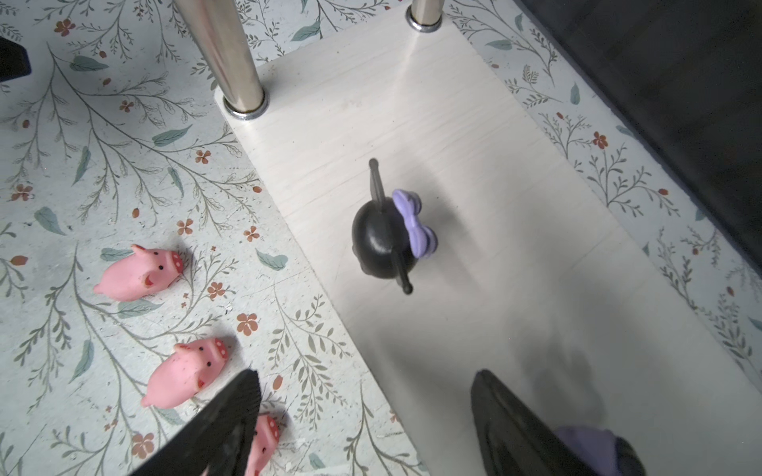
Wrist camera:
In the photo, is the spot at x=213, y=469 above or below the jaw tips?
Below.
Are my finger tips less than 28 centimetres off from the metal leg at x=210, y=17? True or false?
True.
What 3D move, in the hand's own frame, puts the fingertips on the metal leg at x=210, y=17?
7.3 centimetres left, then 11.6 centimetres up, then 9.7 centimetres forward.
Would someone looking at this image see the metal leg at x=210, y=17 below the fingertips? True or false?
False.
